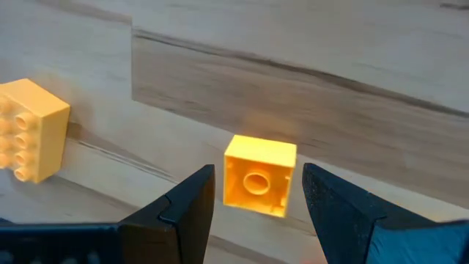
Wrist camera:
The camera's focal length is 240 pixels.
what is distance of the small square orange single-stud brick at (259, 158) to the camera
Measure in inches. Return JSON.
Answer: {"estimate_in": 4.3}
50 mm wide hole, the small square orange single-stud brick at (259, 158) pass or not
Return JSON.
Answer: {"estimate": true}
